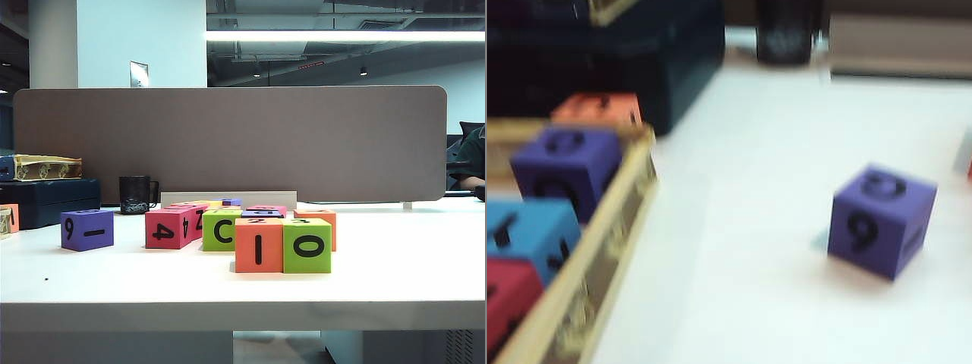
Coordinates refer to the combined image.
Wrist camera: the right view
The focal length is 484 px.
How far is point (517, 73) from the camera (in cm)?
40.4
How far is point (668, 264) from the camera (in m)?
0.31
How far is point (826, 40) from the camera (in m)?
0.70
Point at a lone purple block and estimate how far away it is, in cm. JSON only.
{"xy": [881, 222], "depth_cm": 28.8}
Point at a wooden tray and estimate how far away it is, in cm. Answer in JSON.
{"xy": [580, 311], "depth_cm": 24.8}
